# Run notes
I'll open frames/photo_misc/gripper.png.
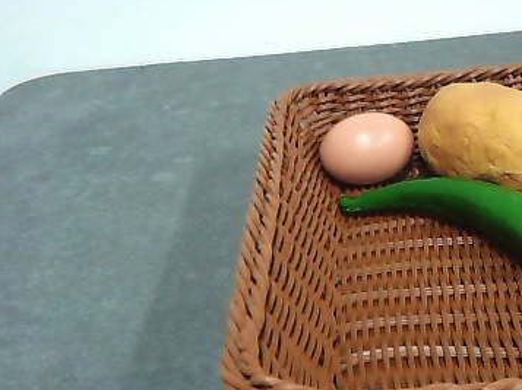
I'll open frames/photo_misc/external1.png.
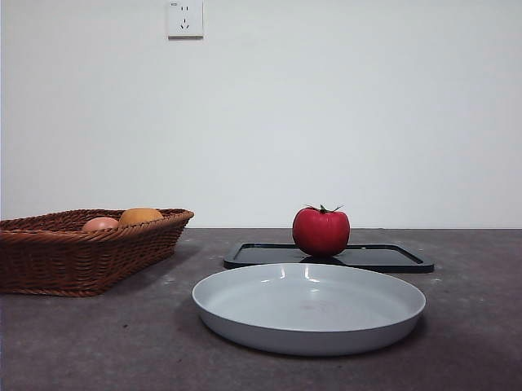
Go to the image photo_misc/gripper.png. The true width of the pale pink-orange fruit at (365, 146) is 5.7 centimeters.
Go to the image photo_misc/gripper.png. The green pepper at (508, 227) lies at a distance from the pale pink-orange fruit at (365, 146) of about 11.1 centimeters.
